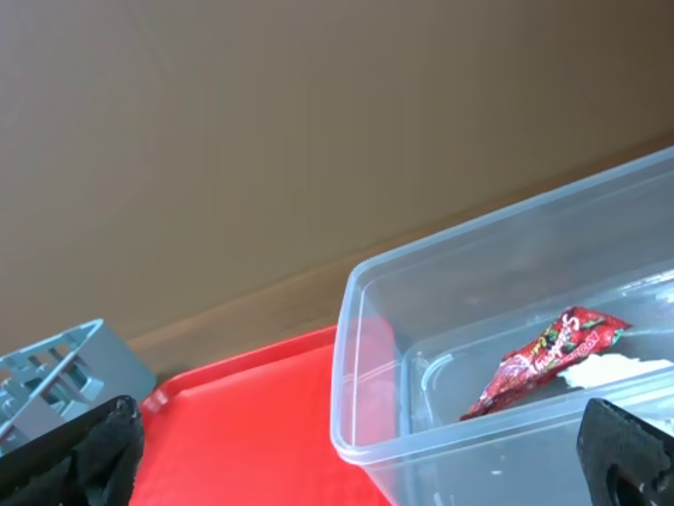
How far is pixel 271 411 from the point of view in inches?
16.41

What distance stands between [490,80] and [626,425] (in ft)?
1.735

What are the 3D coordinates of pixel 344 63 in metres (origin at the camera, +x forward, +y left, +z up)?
(0.537, -0.010, 0.224)

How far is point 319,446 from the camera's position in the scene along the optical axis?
354mm

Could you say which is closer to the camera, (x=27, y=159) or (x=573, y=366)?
(x=573, y=366)

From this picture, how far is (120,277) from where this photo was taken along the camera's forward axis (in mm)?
689

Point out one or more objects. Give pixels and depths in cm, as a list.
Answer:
- tub (549, 281): 34.8 cm

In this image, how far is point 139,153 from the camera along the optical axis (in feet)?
1.985

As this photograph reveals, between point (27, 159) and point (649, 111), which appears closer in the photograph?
point (649, 111)

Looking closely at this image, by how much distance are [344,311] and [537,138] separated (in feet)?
1.291

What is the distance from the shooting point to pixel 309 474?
1.094 ft

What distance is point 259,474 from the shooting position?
1.169 ft

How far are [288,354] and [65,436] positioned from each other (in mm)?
413

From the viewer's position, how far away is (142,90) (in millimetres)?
569

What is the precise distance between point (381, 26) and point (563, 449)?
470 millimetres

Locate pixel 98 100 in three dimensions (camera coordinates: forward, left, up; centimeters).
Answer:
(57.9, 29.5, 19.0)

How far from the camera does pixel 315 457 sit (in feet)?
1.136

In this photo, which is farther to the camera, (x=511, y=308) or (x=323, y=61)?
(x=323, y=61)
